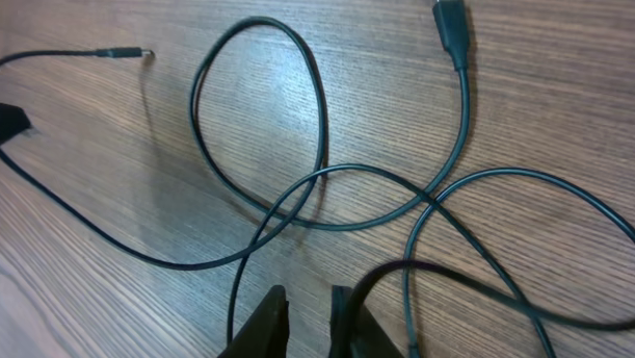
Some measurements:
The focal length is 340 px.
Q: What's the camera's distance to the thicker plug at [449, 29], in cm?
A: 17.3
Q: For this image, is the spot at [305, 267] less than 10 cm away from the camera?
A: no
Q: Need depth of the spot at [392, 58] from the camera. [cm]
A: 19.6
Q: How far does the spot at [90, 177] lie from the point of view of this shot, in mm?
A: 324
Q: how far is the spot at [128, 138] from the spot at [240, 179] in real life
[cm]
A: 13.2
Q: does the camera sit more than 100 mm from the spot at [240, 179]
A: yes
